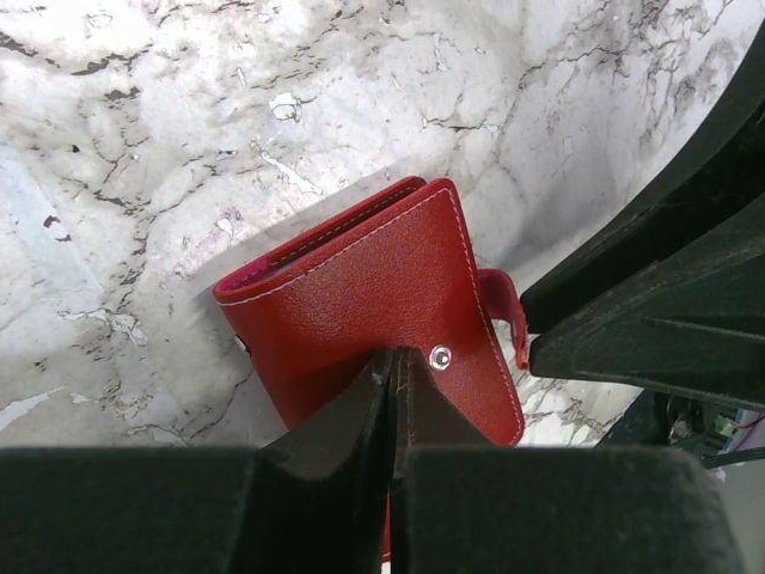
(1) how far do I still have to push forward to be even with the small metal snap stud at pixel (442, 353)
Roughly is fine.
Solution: 1 cm
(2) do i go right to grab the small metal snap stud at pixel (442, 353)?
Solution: yes
